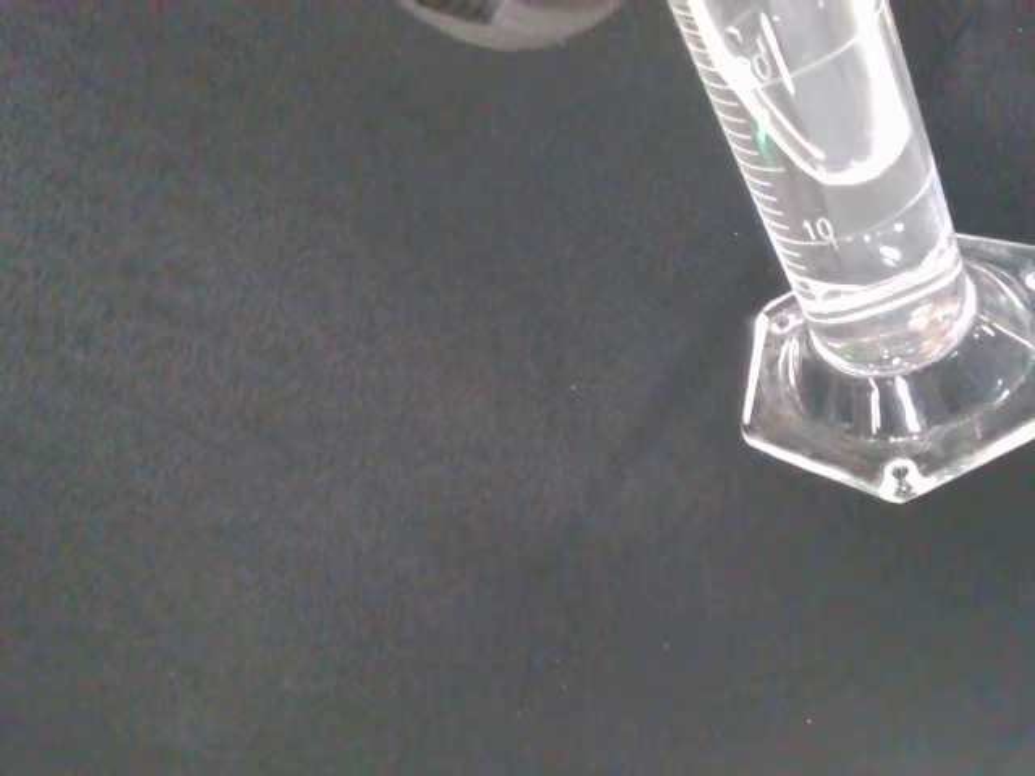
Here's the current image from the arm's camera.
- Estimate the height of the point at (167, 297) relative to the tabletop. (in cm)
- 0.0 cm
